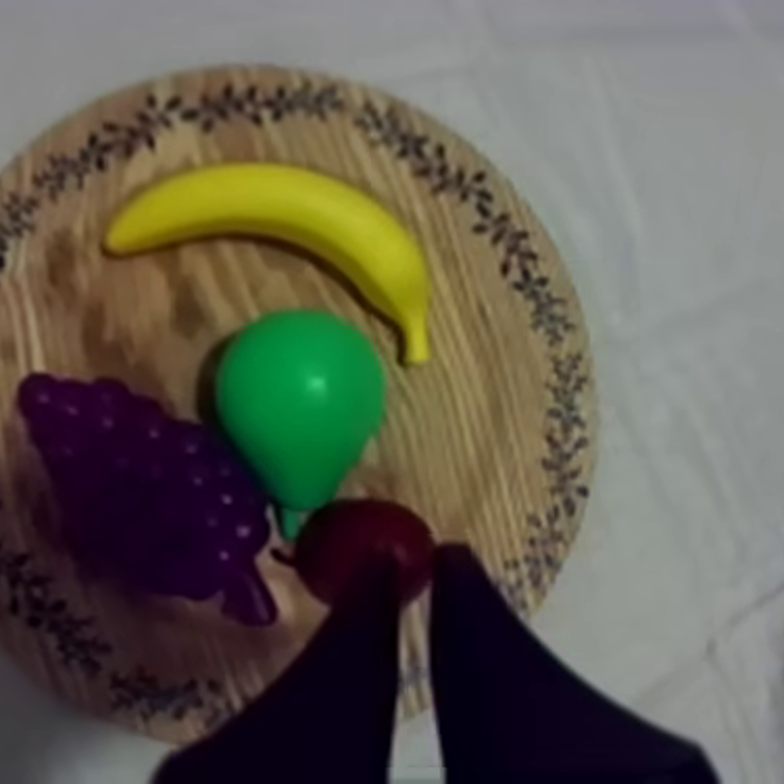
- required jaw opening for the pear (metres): 0.07
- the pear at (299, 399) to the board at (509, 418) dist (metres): 0.12
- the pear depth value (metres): 0.31
